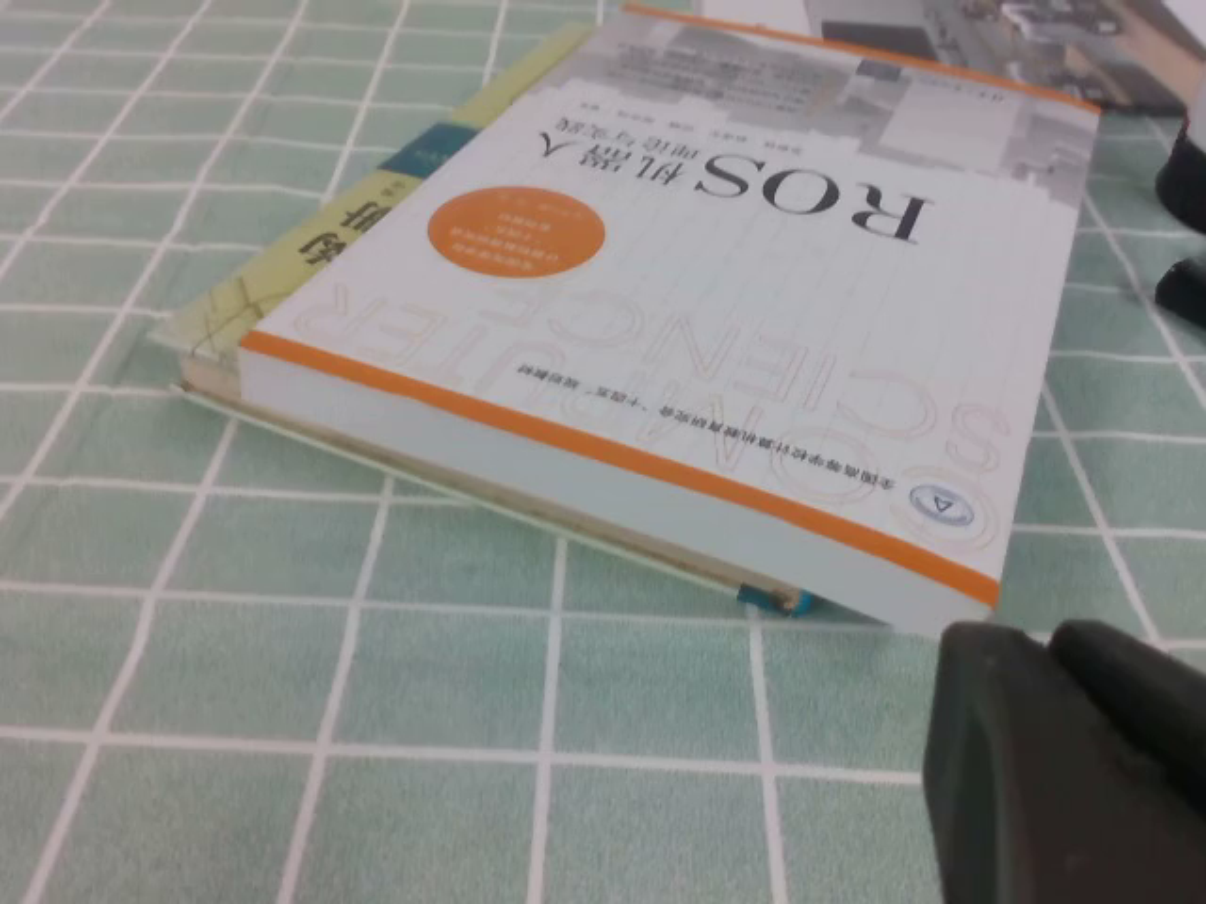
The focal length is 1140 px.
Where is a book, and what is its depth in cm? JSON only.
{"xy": [718, 309], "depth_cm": 31.2}
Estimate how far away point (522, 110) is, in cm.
39.7
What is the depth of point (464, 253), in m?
0.328
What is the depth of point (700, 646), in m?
0.276
